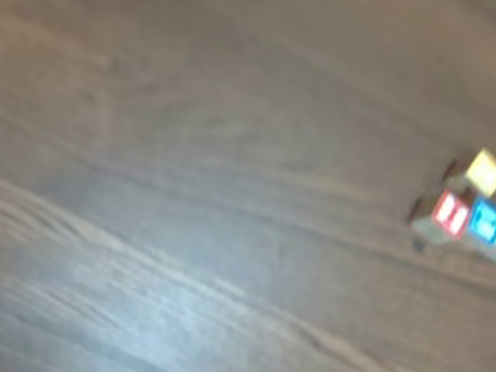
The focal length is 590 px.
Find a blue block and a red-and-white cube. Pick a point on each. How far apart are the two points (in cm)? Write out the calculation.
Blue block: at (487, 214), depth ~ 50.0 cm
Red-and-white cube: at (438, 221), depth ~ 48.4 cm
Offset across the image ~ 4.9 cm
Depth offset = 50.0 - 48.4 = 1.6 cm
Straight-line distance = sqrt(offset across the image**2 + depth offset**2) = sqrt(4.9**2 + 1.6**2) = 5.2 cm
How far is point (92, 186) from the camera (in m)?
0.43
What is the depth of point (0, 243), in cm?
39.9
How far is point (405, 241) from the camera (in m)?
0.50
